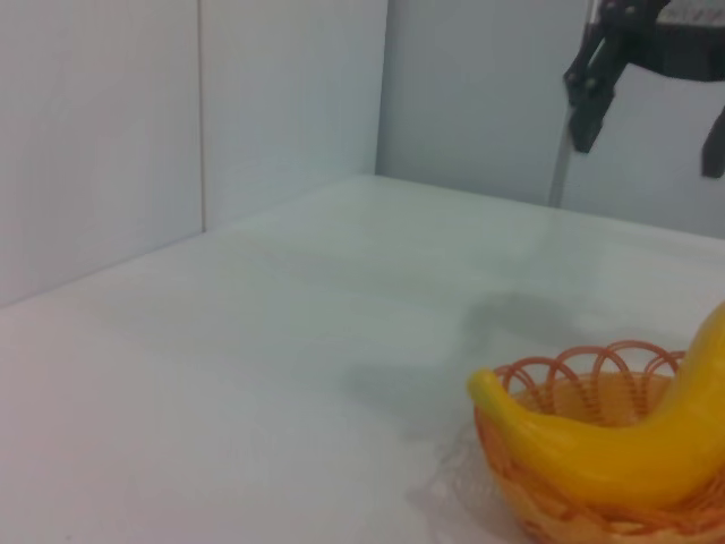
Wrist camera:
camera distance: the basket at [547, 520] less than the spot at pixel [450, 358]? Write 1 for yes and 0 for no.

1

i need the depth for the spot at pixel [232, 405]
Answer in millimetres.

384 millimetres

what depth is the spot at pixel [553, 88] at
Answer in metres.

0.870 metres

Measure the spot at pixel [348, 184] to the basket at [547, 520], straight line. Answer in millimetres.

650 millimetres

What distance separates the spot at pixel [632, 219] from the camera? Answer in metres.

0.868 metres

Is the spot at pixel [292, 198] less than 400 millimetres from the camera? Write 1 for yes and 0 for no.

0

